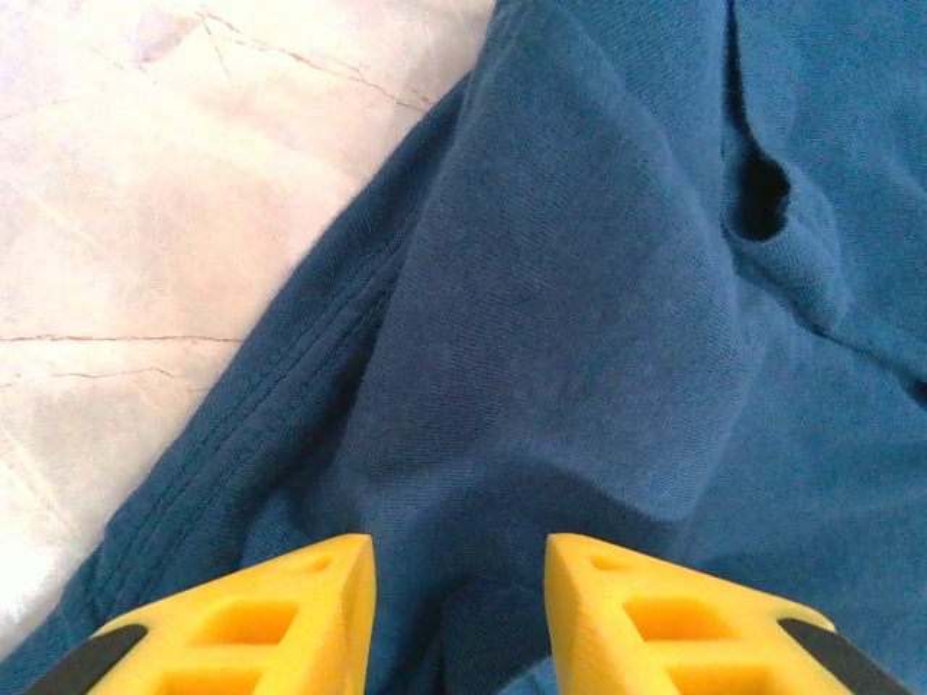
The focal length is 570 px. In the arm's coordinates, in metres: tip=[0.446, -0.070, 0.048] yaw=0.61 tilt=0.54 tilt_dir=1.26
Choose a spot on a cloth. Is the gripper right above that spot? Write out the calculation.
Cloth: at (616, 310)
Spot straight below the gripper: (425, 528)
Gap right in the image: about 0.033 m
Gap up in the image: about 0.040 m
Image right, in the arm's axes = (cos(yaw), sin(yaw)) = (cos(0.61), sin(0.61)) = (0.820, 0.573)
Image up, in the arm's axes = (-sin(yaw), cos(yaw)) = (-0.573, 0.820)
Move = gap right * image right + gap up * image up = 0.033 * (0.820, 0.573) + 0.040 * (-0.573, 0.820) = (0.004, 0.052) m
New position = tip + move = (0.446, -0.070) + (0.004, 0.052) = (0.450, -0.018) m
Distance to move = sqrt(0.004^2 + 0.052^2) = 0.052 m
Lined up (within 0.02 m)? 0.052 >= 0.02, so no
